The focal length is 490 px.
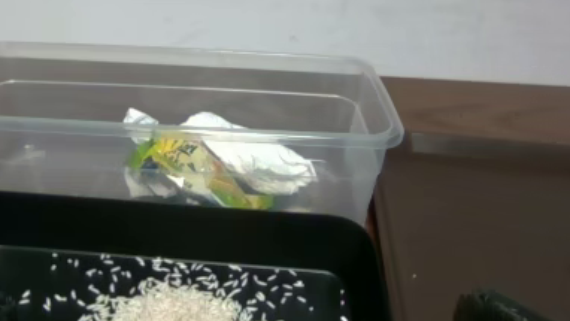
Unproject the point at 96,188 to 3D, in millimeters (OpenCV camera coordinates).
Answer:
(-127, 19, 316)

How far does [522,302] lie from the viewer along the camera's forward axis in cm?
32.8

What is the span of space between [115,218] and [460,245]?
246 millimetres

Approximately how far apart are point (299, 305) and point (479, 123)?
334 millimetres

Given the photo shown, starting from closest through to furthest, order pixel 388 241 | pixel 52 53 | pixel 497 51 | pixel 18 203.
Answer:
1. pixel 18 203
2. pixel 388 241
3. pixel 52 53
4. pixel 497 51

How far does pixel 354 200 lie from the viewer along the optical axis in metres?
0.334

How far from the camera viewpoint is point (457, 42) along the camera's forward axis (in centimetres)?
60.9

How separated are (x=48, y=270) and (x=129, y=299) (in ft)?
0.201

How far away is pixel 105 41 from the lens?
59.3 centimetres

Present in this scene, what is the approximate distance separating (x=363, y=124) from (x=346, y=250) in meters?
0.101

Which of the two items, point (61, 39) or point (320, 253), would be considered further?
point (61, 39)

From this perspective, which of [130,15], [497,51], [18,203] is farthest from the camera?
[497,51]

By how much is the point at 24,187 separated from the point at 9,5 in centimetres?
36.7

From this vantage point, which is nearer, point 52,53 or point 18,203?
point 18,203

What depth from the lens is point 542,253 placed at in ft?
1.210

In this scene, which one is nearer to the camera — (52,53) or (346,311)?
(346,311)

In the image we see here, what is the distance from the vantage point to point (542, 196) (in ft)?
1.410

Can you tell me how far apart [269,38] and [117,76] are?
0.246 metres

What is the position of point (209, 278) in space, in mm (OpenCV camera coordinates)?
(-50, 77, 316)

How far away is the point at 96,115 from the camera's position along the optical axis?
41.4 centimetres

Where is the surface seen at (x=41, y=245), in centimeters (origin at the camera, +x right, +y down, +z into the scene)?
(-16.8, 5.9, 32.1)

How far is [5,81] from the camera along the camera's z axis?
39.0 centimetres

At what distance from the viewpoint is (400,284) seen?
1.079 feet
